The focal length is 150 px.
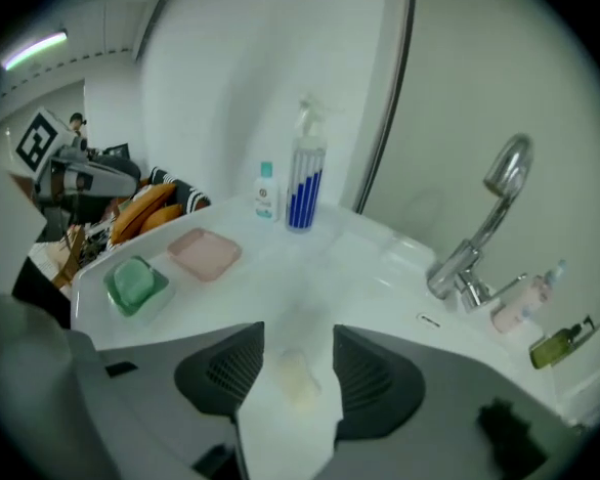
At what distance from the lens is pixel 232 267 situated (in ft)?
0.767

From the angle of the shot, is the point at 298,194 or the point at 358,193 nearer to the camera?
the point at 298,194

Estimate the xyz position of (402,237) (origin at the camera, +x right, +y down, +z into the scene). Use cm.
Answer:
(20.7, -0.6, 27.7)

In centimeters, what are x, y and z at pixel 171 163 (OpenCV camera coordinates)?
(-100.3, -62.0, 93.9)

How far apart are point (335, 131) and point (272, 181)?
0.168 m

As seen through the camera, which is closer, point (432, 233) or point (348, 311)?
point (348, 311)

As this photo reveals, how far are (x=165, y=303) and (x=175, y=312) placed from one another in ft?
0.069

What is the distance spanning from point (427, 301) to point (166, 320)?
396 millimetres

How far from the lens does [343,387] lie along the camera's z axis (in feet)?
0.229

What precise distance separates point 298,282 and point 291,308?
0.046m

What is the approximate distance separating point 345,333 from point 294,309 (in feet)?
0.451

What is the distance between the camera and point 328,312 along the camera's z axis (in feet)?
0.680

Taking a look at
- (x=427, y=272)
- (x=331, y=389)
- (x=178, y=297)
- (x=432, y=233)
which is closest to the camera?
(x=331, y=389)

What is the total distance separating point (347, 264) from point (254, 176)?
1.318 feet

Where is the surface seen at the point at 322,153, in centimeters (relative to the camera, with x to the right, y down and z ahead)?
(3.7, -14.6, 23.9)

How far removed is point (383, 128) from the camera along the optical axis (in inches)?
13.36

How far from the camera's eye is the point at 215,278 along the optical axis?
0.208 meters

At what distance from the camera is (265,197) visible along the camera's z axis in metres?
0.318

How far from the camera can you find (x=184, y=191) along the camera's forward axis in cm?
78.1

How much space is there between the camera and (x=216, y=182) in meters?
0.638

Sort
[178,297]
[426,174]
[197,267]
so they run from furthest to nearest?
1. [426,174]
2. [197,267]
3. [178,297]

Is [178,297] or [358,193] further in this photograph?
[358,193]

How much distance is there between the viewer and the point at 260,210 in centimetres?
34.0
